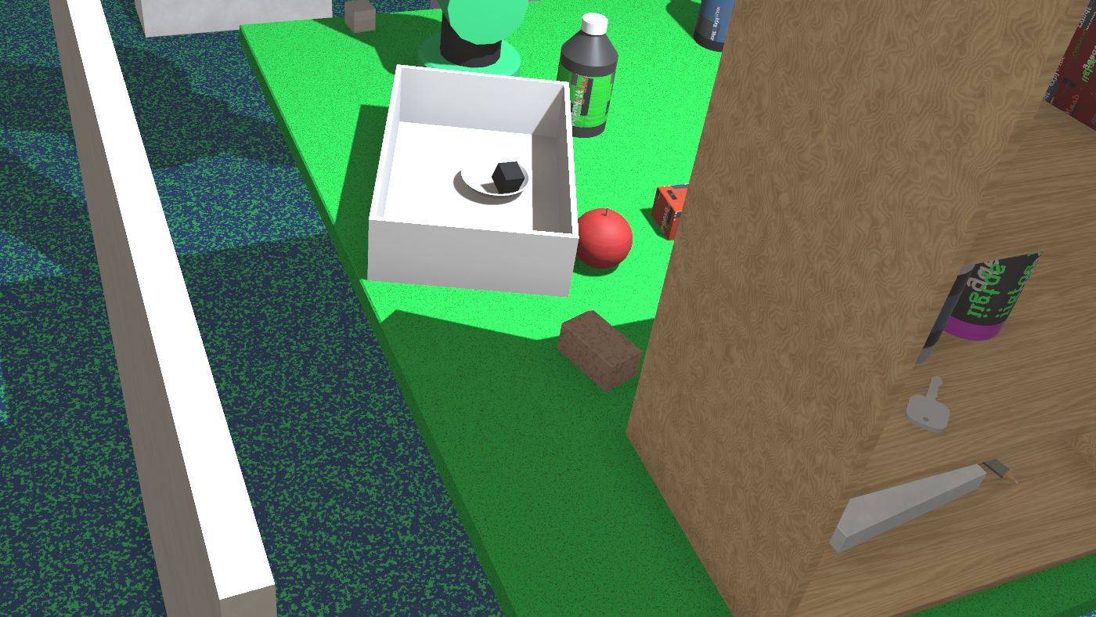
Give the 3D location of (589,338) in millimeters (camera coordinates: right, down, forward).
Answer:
(38, 28, 993)

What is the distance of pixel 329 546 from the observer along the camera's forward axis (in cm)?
195.3

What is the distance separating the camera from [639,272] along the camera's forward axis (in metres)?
1.131

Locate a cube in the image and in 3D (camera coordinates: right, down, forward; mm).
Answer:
(360, 16), at (-248, -387, 1432)

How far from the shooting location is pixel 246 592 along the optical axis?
1.295 ft

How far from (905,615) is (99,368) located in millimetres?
1817

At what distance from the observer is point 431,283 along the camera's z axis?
1.071 m

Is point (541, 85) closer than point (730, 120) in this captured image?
No

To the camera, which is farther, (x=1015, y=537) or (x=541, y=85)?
(x=541, y=85)

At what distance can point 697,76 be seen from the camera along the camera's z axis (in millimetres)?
1473

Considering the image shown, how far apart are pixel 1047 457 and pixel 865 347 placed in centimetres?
46.7

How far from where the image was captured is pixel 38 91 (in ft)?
9.646

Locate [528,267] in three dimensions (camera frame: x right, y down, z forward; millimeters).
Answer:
(-19, -40, 1060)

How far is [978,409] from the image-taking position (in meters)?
0.743

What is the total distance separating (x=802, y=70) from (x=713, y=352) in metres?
0.231

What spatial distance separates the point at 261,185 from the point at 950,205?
2405mm

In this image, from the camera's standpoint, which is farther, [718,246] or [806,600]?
[806,600]

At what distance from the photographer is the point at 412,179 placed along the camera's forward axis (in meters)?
1.201
